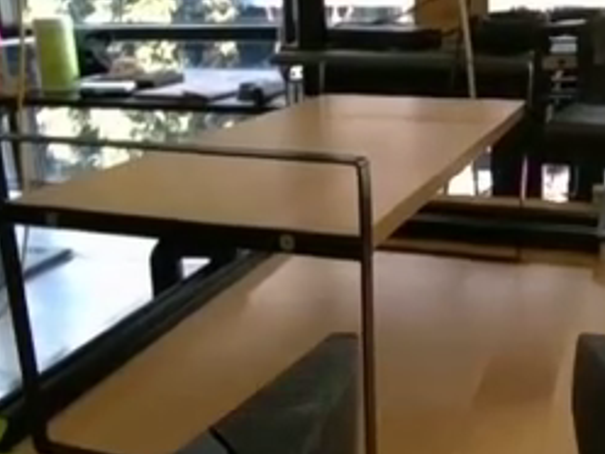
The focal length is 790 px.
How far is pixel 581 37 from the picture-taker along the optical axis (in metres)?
0.560

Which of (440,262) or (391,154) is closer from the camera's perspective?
(391,154)

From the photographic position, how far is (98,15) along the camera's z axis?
3455 mm

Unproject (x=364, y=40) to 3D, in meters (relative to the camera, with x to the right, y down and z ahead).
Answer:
(0.101, -0.296, 1.252)

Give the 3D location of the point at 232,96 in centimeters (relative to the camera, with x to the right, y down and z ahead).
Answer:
(-17.7, -34.6, 213.5)

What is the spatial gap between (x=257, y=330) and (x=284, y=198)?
24.0 cm

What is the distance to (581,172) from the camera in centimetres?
109.5

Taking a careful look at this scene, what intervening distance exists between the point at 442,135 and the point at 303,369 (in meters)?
0.436

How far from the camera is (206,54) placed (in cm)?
332.6

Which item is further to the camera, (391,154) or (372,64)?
(372,64)

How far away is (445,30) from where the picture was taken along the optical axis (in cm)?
119.5

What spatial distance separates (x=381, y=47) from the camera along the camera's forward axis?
122.5cm

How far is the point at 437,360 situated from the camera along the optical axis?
543mm

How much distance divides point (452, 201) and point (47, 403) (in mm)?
481

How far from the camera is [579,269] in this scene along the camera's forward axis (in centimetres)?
69.2

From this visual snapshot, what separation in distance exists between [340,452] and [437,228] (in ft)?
2.360

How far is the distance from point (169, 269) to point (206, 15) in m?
2.731

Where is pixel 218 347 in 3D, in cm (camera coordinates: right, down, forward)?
(-6.0, 8.8, 58.9)

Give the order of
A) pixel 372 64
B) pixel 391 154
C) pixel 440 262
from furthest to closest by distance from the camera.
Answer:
pixel 372 64, pixel 440 262, pixel 391 154

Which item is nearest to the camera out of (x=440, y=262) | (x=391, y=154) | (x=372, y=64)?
(x=391, y=154)

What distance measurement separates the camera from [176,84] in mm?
2326

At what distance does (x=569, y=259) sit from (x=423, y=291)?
15.7 centimetres
